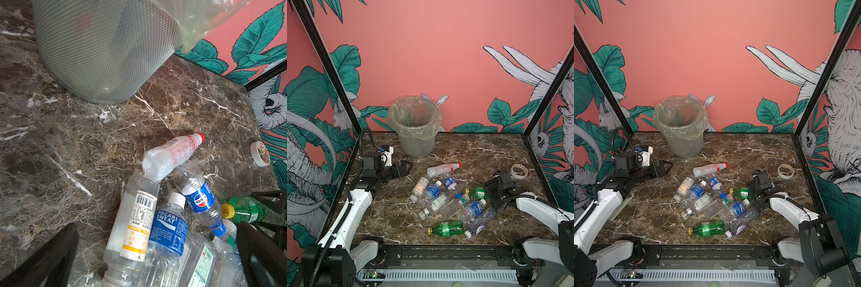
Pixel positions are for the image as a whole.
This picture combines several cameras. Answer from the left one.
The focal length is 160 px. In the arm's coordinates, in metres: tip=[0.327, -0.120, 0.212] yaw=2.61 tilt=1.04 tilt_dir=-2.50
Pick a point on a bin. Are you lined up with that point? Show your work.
Bin: at (105, 49)
Going straight down, the gripper lands at: (82, 226)
Error right in the image ≈ -0.035 m, after correcting for the viewing angle (in raw pixels, the point is right of the landing spot)
Error up in the image ≈ 0.190 m
Image right, in the arm's axes = (cos(yaw), sin(yaw)) = (cos(2.61), sin(2.61)) = (-0.862, 0.507)
Image up, in the arm's axes = (-sin(yaw), cos(yaw)) = (-0.507, -0.862)
Move = error right · image right + error up · image up = -0.035 · (-0.862, 0.507) + 0.190 · (-0.507, -0.862) = (-0.066, -0.182) m
New position = tip + move = (0.327, -0.120) + (-0.066, -0.182) = (0.261, -0.302) m
Length of the move = √((-0.066)² + (-0.182)²) = 0.194 m
Lined up (within 0.02 m)? 0.194 ≥ 0.02, so no
